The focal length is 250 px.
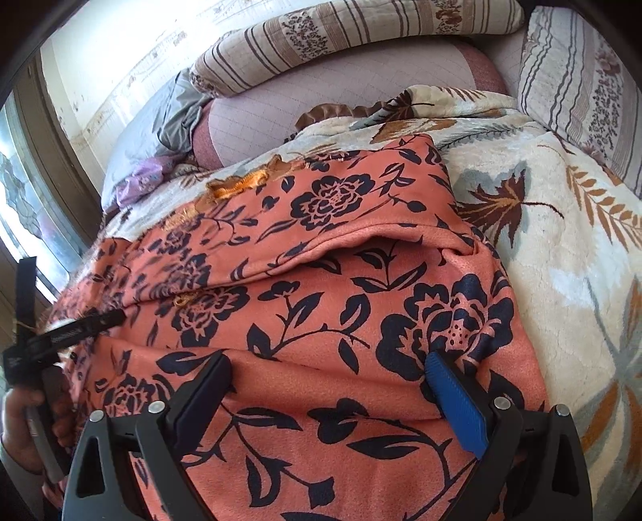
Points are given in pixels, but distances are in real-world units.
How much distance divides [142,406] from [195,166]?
24.67 inches

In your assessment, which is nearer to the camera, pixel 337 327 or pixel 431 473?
pixel 431 473

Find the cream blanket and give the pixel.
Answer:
[562, 280]

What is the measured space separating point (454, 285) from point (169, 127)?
0.731 metres

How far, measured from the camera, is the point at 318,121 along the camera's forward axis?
15.94 inches

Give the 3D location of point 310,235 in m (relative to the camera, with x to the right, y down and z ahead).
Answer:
(-0.011, -0.033, 0.172)

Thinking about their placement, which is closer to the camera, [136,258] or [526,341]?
[526,341]

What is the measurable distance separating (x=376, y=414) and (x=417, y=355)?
34mm

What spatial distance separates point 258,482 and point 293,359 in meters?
0.066

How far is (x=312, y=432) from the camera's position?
87 mm

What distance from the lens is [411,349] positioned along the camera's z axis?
0.356ft

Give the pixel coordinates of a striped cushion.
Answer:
(581, 80)

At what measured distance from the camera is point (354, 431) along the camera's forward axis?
87 mm

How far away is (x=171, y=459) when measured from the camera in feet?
0.136

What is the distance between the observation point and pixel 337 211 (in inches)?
7.17

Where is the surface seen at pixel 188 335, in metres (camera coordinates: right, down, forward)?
(-0.100, 0.039, 0.156)

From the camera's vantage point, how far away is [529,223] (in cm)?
12.6

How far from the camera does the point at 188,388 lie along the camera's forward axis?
0.245 feet
